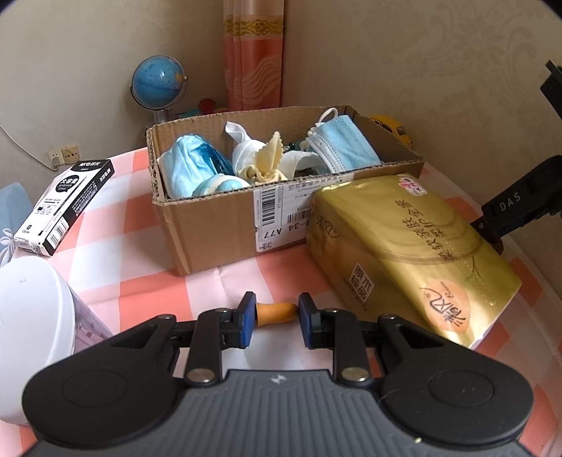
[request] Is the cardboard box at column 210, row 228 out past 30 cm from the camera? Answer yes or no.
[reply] No
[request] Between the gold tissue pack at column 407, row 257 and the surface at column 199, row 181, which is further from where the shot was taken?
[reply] The surface at column 199, row 181
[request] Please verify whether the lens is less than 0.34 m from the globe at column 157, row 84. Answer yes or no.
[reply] No
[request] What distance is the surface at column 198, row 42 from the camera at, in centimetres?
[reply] 83.3 cm
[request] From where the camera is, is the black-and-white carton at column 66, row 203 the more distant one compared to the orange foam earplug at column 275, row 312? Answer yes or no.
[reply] Yes
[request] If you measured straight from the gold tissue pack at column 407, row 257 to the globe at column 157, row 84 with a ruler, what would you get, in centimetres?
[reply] 94.8 cm
